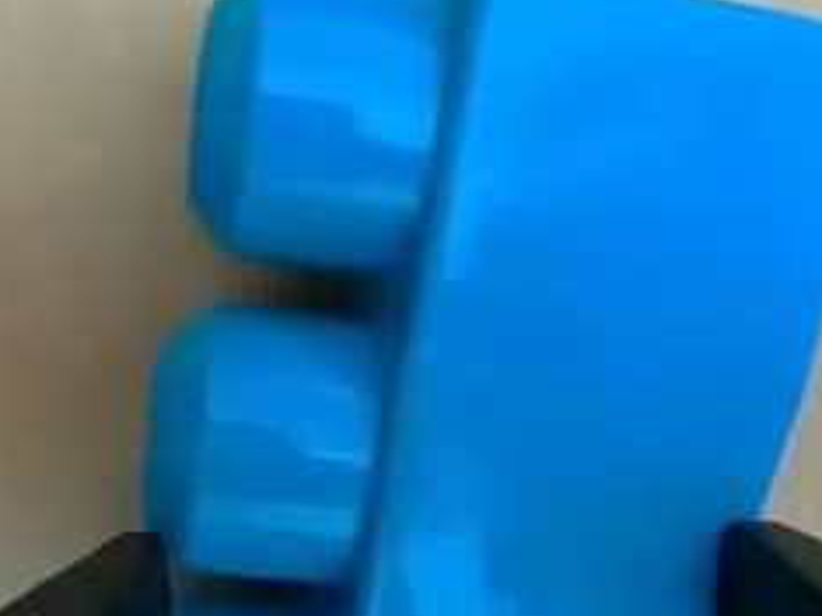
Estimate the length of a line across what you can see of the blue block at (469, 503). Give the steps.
Actual size ≈ 5.2 cm
Edges: (152, 442), (712, 551)
Size in pixels = √((712 − 152)² + (551 − 442)²) = 571 px
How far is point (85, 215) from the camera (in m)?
0.12
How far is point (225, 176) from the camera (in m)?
0.09
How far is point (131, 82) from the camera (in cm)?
11.8
